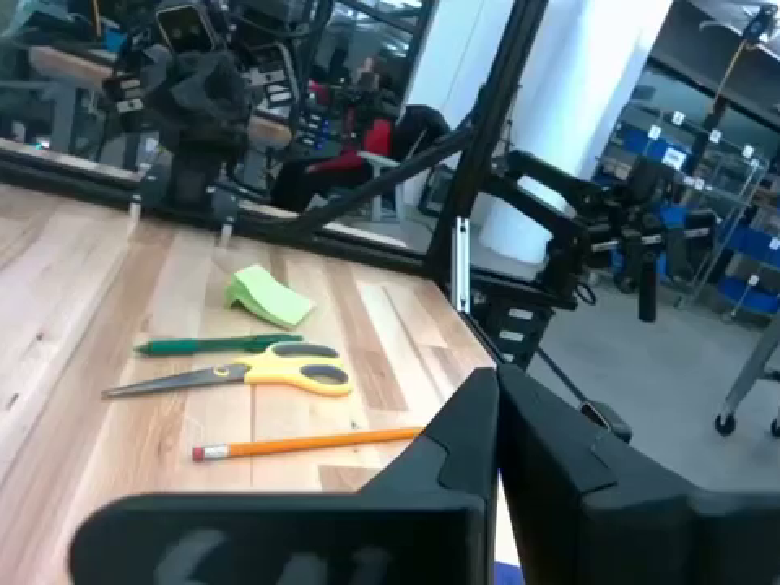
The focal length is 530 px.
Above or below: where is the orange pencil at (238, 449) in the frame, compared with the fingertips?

below

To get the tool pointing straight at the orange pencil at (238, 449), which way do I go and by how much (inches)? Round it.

6 in left and 6 in down

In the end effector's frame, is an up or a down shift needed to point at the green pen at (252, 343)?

down

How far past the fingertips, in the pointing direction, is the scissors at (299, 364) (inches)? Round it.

12 in

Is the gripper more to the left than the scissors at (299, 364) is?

nope

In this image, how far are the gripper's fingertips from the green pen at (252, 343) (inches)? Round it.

16 in

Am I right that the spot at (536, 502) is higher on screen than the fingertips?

nope

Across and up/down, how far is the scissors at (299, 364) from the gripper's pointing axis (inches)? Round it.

5 in left and 6 in down

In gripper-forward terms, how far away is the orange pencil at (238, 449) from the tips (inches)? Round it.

7 in

